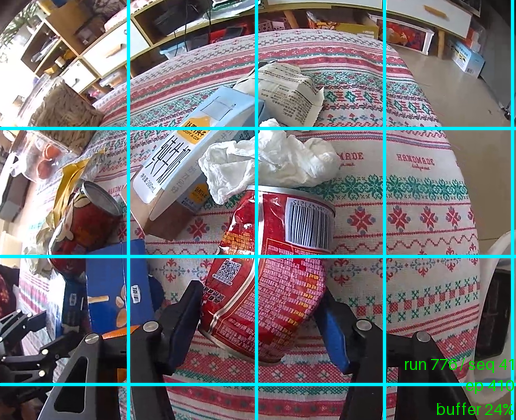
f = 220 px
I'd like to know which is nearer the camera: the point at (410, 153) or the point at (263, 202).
the point at (263, 202)
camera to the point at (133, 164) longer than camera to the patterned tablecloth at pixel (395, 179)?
yes
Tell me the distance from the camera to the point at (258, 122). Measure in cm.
14 centimetres
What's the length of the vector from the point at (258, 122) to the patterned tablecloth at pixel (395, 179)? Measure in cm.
11 centimetres
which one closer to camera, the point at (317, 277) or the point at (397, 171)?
the point at (317, 277)
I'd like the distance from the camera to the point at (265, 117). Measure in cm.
15 centimetres
